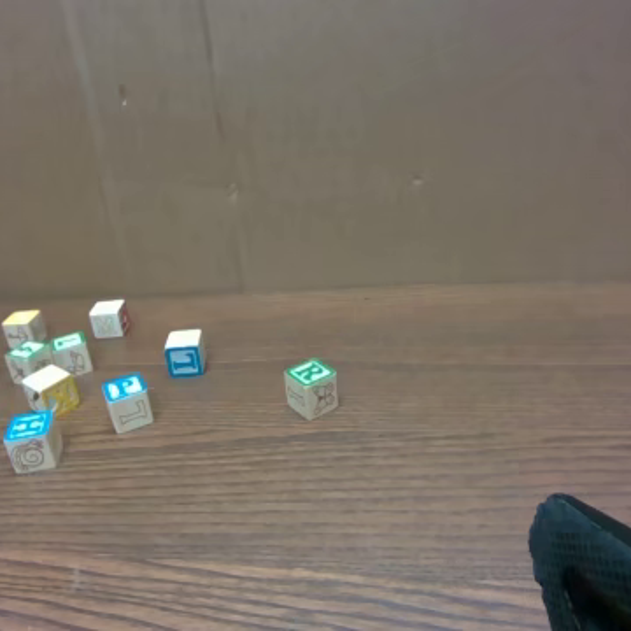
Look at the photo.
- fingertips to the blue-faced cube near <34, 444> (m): 0.342
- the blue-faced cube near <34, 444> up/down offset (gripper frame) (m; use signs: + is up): -0.175
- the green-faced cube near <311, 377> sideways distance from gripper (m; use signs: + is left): -0.034
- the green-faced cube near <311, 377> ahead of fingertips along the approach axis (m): 0.288
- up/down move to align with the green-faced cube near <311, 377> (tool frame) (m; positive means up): -0.145
